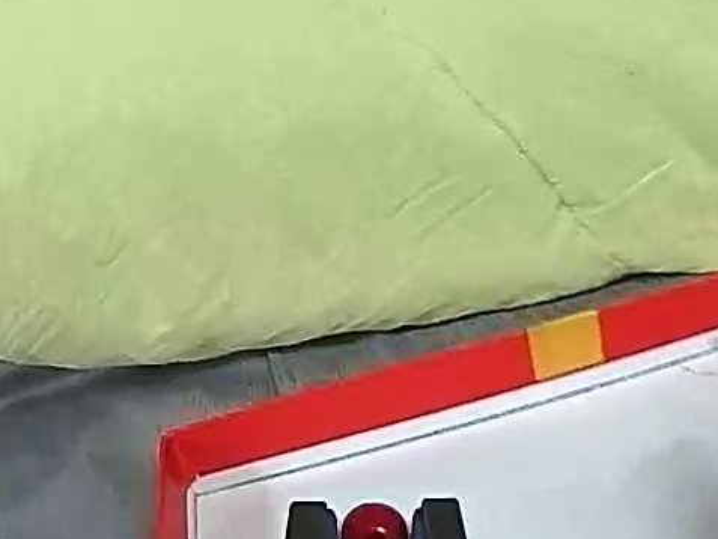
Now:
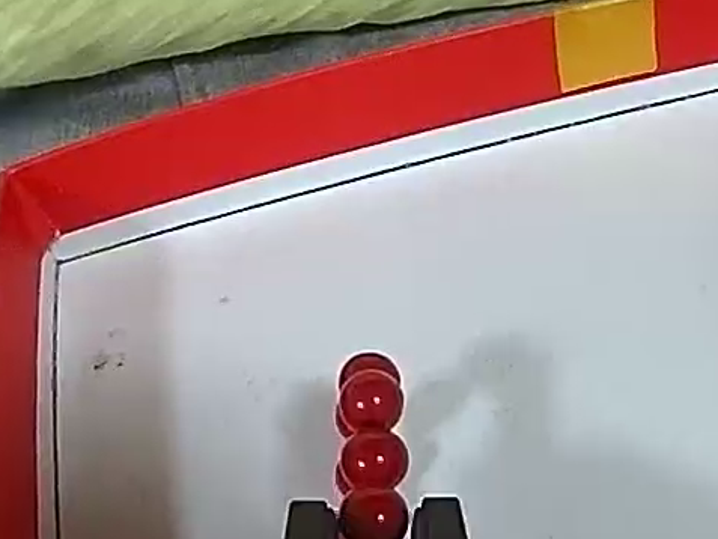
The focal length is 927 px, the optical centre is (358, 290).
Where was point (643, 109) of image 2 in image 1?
[593, 388]
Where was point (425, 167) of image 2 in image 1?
[445, 434]
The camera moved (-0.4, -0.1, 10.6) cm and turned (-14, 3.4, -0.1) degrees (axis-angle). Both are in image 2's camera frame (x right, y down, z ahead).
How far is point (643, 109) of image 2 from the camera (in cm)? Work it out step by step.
In image 1: (593, 388)
Lens distortion: too large to triangulate
Depth ≈ 20.7 cm
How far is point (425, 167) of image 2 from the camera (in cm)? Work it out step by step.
In image 1: (445, 434)
Lens distortion: small
Without the rotation = (445, 434) rotated by (14, -3.4, 0.1) degrees = (389, 206)
Parallax in y = 206 - 167 = 39 px
Pixels from centre = 206 - 290 = -84 px
Depth = (focal length * move down - pixels from centre * move ahead) / parallax = (927 * (-0.1) - (-84) * 10.6) / 39 = (-92.7 - (-890.4)) / 39 = 797.7 / 39 = 20.5 cm
